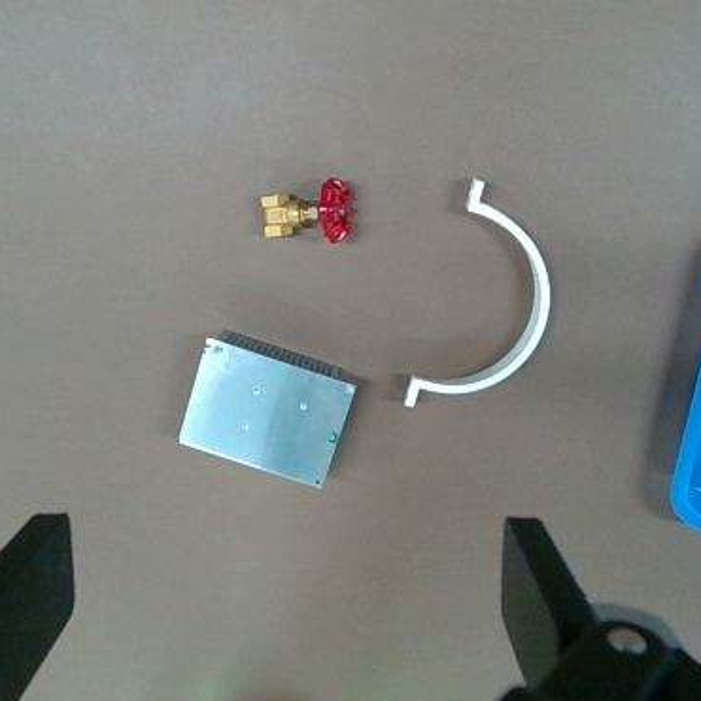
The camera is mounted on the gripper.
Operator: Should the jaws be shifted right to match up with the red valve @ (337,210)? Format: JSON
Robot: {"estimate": true}
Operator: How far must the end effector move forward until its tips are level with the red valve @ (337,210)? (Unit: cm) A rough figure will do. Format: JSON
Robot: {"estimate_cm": 42}
